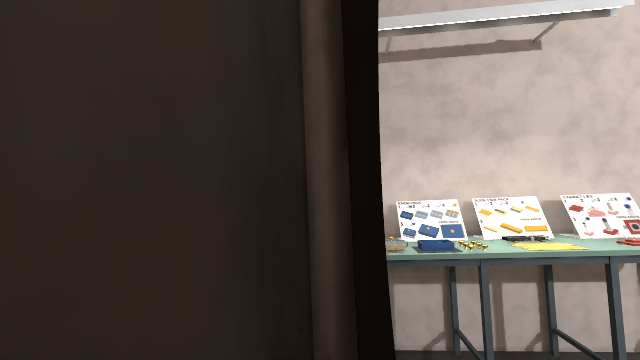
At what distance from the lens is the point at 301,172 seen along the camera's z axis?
0.621 meters

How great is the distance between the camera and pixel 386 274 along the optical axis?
0.019 m

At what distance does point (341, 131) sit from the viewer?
0.693m

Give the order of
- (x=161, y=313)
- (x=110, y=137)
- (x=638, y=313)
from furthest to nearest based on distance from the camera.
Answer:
(x=638, y=313), (x=161, y=313), (x=110, y=137)

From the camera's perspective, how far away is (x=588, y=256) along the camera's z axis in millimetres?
1503

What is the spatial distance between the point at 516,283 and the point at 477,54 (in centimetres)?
166.2

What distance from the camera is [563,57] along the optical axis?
209.7cm

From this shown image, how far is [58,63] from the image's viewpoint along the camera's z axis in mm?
102

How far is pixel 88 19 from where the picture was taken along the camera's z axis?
0.376ft

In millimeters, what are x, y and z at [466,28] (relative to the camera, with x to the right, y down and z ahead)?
(891, -921, 1787)

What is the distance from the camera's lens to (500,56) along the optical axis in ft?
7.021

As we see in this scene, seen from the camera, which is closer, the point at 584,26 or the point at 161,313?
the point at 161,313

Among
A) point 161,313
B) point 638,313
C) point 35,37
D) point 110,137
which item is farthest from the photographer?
point 638,313

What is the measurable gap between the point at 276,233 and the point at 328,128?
372 millimetres

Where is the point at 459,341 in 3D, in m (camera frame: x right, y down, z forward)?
(0.953, 1.103, 2.007)

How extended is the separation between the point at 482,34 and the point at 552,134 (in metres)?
0.877

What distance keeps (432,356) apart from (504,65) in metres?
2.122

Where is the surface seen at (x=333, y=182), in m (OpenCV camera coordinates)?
(0.032, 0.006, 0.689)

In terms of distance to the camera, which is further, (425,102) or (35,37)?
(425,102)

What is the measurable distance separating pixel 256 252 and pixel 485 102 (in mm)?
2317

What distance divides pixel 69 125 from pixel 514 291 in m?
2.556

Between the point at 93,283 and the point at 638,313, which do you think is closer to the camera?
the point at 93,283

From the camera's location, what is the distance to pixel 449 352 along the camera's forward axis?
2053mm
